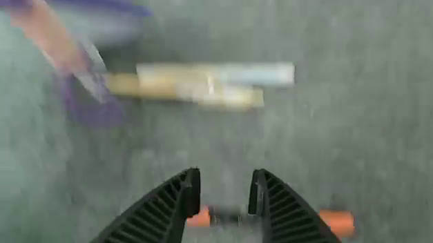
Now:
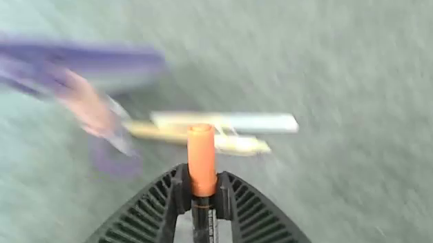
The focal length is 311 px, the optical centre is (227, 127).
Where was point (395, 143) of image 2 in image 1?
[402, 94]
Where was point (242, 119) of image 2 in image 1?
[235, 71]
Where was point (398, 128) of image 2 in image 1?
[406, 79]
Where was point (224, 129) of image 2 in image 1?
[214, 81]
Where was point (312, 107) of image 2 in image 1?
[311, 57]
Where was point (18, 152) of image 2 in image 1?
out of view
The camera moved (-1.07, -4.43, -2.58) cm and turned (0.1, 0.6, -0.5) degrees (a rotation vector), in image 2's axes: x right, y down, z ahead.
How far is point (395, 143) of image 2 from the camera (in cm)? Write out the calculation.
Same point in image 1: (402, 94)
Lens distortion: small
Without the rotation = (402, 94) rotated by (-0.1, -0.6, 0.5) degrees = (398, 96)
Shift in y = 96 - 143 = -47 px
Pixels from centre = 96 - 127 = -31 px
Depth = (focal length * move down - pixels from centre * move ahead) / shift = (311 * (-4.43) - (-31) * (-2.58)) / (-47) = (-1377.73 - 79.98) / (-47) = -1457.71 / (-47) = 31.0 cm
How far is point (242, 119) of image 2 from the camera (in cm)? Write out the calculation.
Same point in image 1: (235, 71)
Lens distortion: small
Without the rotation = (235, 71) rotated by (-0.1, -0.6, 0.5) degrees = (232, 72)
Shift in y = 72 - 119 = -47 px
Pixels from centre = 72 - 127 = -55 px
Depth = (focal length * move down - pixels from centre * move ahead) / shift = (311 * (-4.43) - (-55) * (-2.58)) / (-47) = (-1377.73 - 141.9) / (-47) = -1519.63 / (-47) = 32.3 cm
